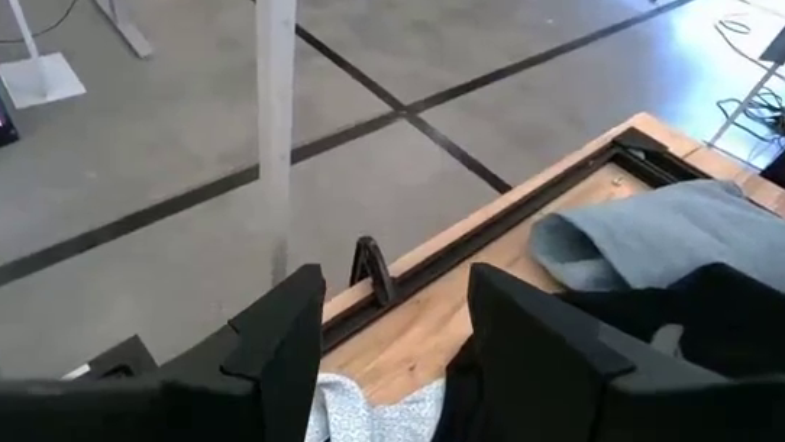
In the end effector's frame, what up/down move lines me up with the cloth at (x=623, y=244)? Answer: 0.139 m down
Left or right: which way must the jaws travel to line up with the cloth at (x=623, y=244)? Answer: right
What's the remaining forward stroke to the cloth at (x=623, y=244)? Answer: 0.336 m
